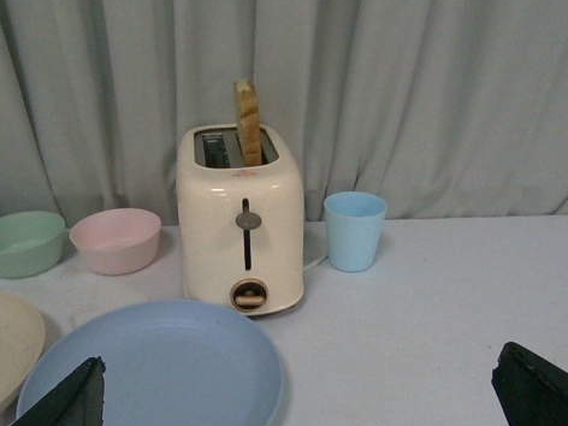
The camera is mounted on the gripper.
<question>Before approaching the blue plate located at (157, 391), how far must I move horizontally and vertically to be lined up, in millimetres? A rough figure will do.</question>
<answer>86 to the left; 260 down</answer>
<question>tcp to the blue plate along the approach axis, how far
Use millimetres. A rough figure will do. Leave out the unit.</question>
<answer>240</answer>
